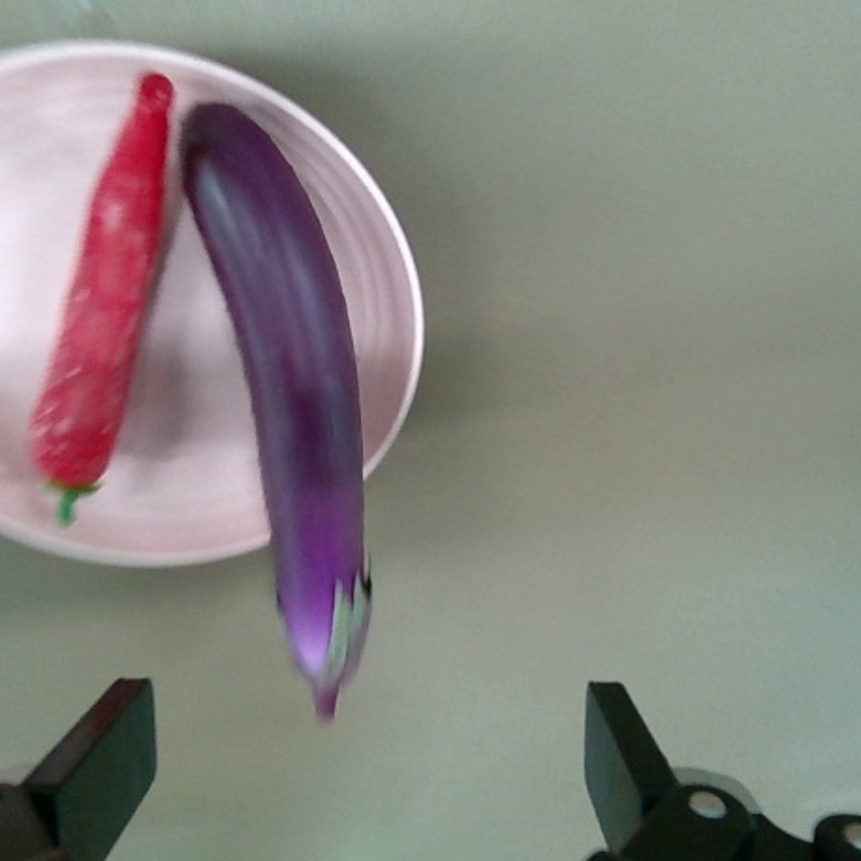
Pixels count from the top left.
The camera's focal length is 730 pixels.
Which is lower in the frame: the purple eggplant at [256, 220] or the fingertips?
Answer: the fingertips
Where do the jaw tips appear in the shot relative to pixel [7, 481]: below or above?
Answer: below
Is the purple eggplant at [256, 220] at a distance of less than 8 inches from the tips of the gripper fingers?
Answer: yes
